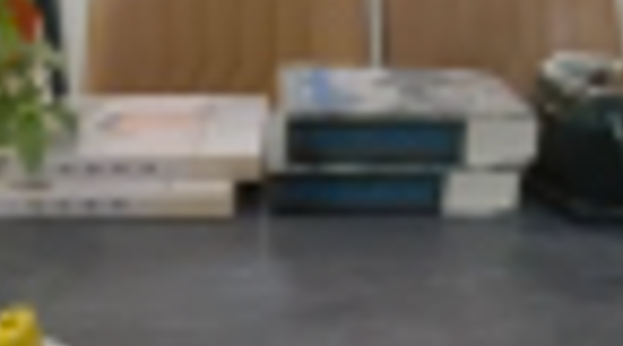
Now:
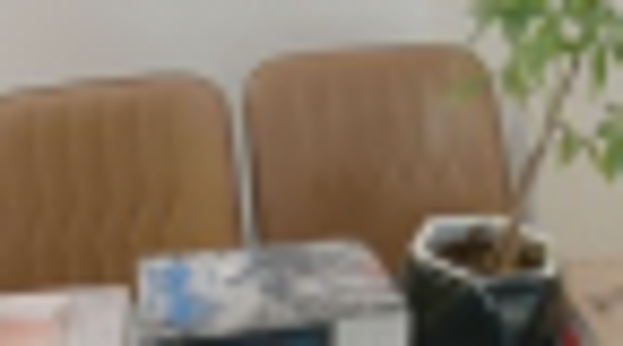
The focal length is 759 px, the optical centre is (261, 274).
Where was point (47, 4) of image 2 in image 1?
out of view
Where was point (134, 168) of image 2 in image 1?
[269, 28]
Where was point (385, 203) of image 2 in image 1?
hidden
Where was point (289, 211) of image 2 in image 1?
hidden
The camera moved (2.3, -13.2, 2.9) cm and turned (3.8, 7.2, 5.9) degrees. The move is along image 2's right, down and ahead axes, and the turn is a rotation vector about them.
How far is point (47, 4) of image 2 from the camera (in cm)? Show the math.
In image 1: out of view, so can't triangulate
Estimated depth ≈ 148.5 cm
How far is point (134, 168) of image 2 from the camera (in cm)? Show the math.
In image 1: (269, 28)
Lens distortion: too large to triangulate
Estimated depth ≈ 104.6 cm
